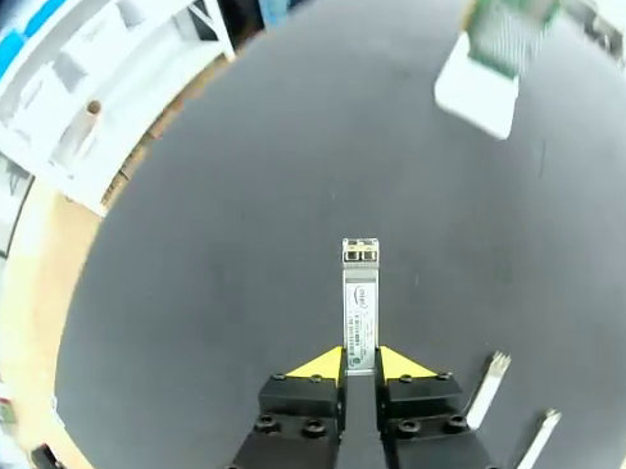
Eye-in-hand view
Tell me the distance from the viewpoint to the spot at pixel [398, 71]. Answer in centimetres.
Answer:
Looks like 22.6 cm.
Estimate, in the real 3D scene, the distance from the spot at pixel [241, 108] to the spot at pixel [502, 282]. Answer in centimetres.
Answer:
26.4 cm or so.
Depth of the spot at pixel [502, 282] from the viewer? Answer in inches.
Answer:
6.2 in or so.
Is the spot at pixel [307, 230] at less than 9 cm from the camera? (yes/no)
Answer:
no
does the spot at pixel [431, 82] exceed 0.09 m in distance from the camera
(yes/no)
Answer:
yes
